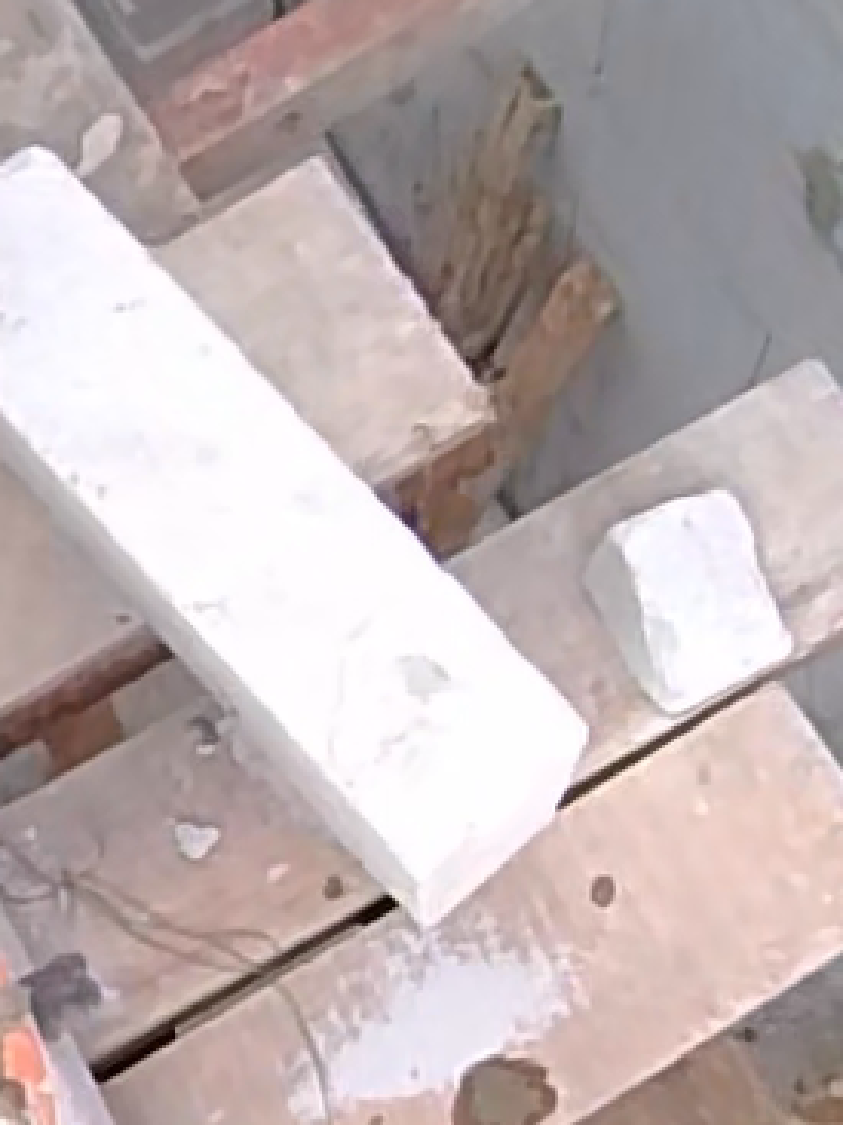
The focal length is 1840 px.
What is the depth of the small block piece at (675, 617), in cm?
77.6
